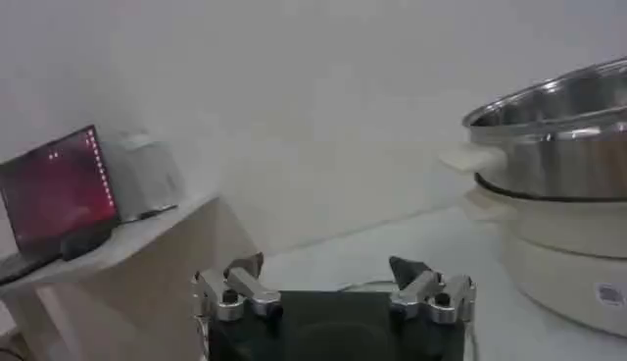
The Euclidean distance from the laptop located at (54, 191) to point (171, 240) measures 333 mm.
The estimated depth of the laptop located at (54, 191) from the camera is 857 mm.
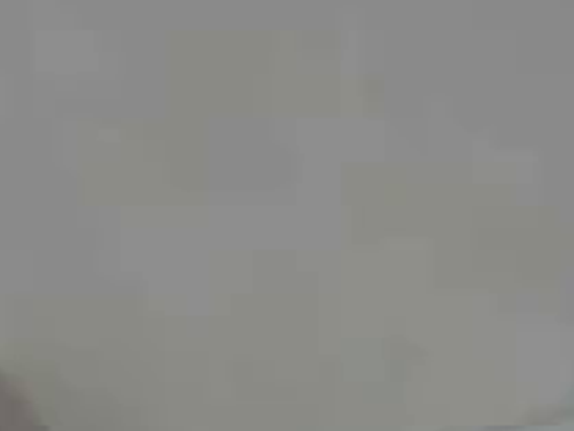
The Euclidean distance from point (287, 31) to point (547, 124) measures 212 mm.
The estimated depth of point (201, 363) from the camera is 779 mm.
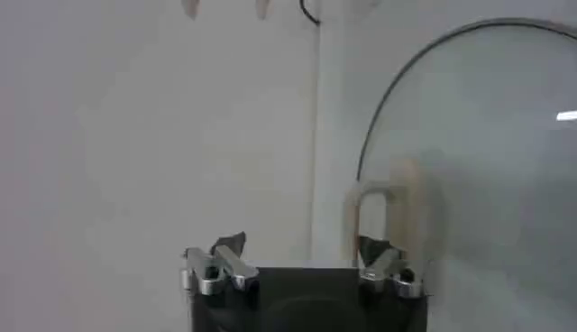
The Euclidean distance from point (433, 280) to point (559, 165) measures 131 mm.
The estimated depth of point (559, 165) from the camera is 140 mm.
